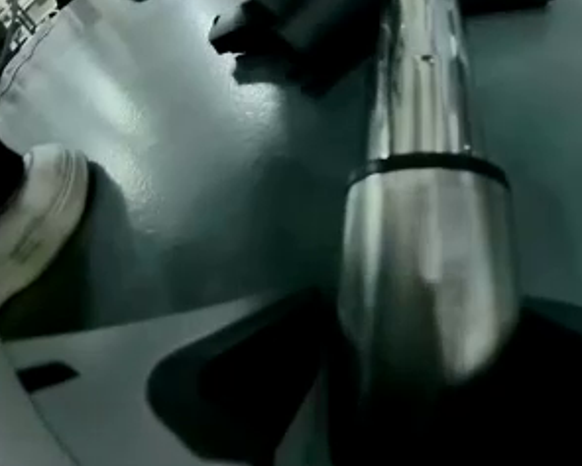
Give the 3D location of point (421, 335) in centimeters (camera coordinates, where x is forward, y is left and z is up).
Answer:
(8.6, -3.7, -3.3)

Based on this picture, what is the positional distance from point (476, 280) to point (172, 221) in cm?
17.0

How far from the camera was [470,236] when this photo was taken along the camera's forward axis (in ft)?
0.233

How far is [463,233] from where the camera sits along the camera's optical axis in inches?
2.81

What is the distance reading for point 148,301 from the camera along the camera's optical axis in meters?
0.183

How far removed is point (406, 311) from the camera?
3.23 inches

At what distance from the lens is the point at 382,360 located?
0.289 ft

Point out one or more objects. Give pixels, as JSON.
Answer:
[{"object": "wand", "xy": [427, 219]}]

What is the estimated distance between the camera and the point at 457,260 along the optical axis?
0.074 meters

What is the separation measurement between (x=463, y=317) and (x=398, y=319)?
0.018m

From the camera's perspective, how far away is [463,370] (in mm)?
77

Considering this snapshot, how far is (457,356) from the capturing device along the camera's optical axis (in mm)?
78

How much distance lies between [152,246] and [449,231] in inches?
6.83

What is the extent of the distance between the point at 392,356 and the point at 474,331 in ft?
0.082

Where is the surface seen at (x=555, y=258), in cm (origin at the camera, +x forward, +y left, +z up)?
(10.3, -11.5, -2.0)
